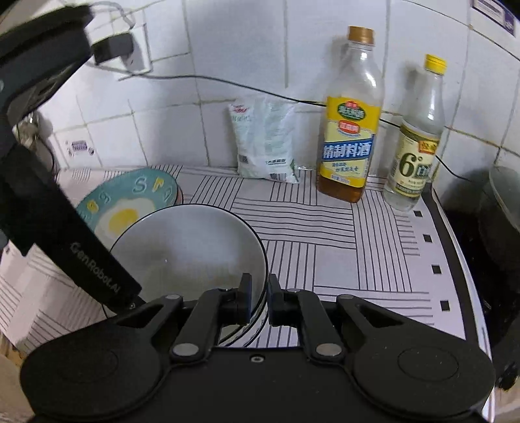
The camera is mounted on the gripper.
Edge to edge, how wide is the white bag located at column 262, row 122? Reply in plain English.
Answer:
8.6 cm wide.
